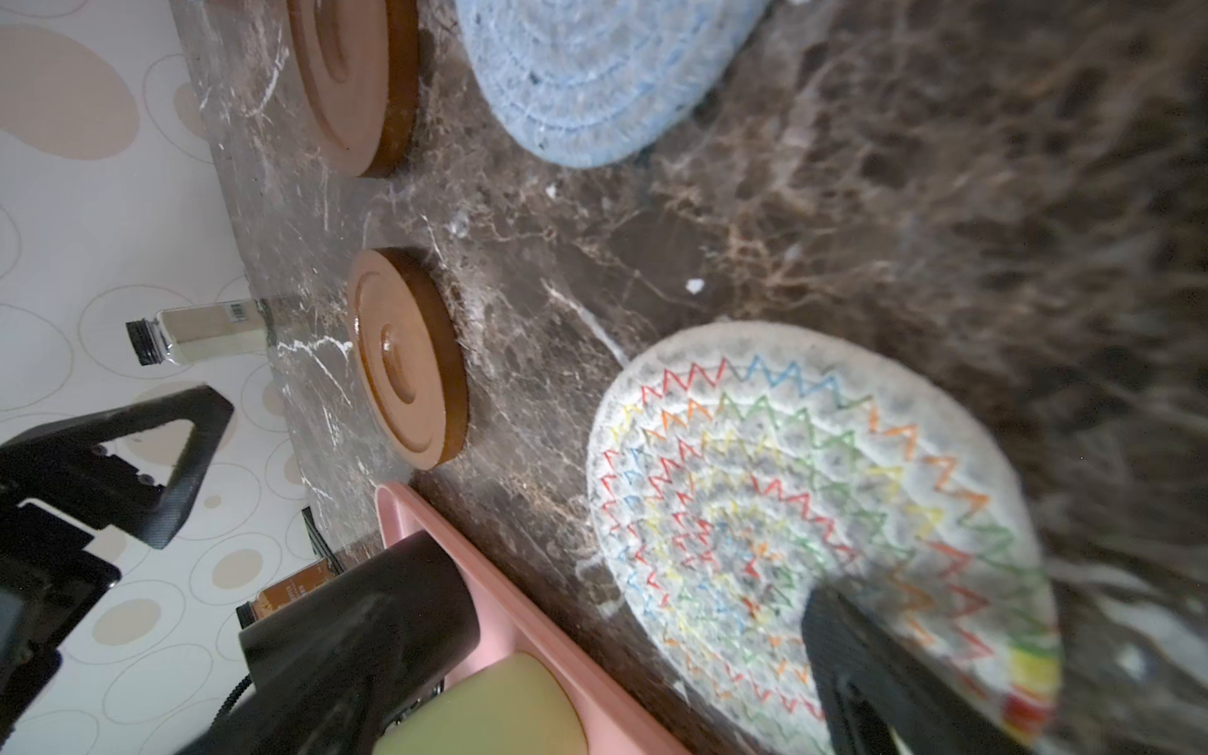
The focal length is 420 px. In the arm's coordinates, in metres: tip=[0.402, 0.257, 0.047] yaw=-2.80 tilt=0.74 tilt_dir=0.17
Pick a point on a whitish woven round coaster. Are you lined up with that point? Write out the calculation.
Whitish woven round coaster: at (786, 467)
Spot straight below the gripper: (678, 543)
Offset right in the picture ≈ 0.024 m
Offset up in the picture ≈ 0.033 m
Picture right, in the arm's axes = (cos(yaw), sin(yaw)) = (cos(-2.80), sin(-2.80)) = (-0.942, -0.335)
Picture up, in the arm's axes = (-sin(yaw), cos(yaw)) = (0.335, -0.942)
Move = offset right × picture right + offset up × picture up = 0.024 × (-0.942, -0.335) + 0.033 × (0.335, -0.942) = (-0.012, -0.039) m
Target = tip + move = (0.402, 0.257) + (-0.012, -0.039) = (0.390, 0.218) m
Distance to move = √((-0.012)² + (-0.039)²) = 0.041 m
Lined up (within 0.02 m)? 0.041 ≥ 0.02, so no
